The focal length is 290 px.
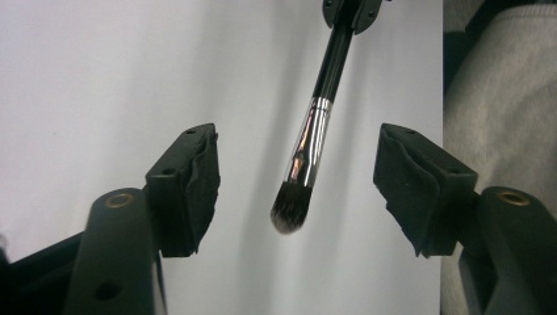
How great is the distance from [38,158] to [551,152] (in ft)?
1.228

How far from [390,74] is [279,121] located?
97 millimetres

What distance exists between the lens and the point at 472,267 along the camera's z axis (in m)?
0.067

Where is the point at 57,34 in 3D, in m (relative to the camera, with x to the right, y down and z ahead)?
(-0.170, -0.095, 0.217)

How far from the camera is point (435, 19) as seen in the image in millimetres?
235

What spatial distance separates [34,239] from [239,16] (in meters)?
0.216

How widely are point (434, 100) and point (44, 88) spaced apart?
29.4 centimetres

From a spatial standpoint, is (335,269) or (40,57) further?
(40,57)

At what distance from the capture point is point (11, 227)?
18.7cm

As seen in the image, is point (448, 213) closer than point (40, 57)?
Yes

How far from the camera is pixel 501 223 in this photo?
62mm

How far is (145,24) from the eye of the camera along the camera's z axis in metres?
0.223

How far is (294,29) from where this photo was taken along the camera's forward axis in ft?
0.746

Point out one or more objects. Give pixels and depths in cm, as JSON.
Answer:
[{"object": "makeup brush", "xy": [313, 139], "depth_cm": 13.4}]

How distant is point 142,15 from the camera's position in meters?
0.224

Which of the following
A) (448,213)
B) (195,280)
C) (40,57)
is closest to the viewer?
(448,213)

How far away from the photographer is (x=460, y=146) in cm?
24.0

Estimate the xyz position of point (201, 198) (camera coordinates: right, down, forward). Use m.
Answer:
(-0.023, 0.013, 0.087)
